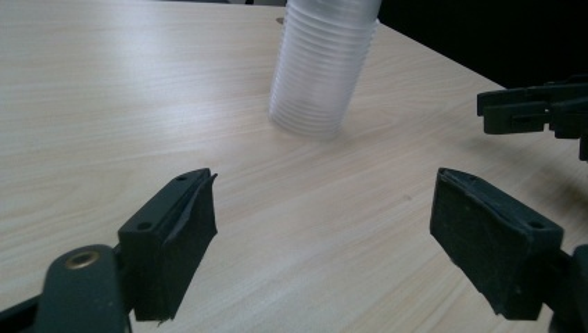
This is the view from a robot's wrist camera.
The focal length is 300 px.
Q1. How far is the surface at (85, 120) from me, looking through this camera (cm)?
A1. 21.8

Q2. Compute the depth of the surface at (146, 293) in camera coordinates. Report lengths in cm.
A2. 6.6

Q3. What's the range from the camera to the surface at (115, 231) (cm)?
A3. 15.9

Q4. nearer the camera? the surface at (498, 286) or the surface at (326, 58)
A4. surface at (498, 286)

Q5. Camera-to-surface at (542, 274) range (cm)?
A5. 6.5

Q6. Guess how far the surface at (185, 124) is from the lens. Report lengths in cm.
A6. 23.9

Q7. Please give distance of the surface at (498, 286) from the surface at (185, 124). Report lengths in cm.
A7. 22.5

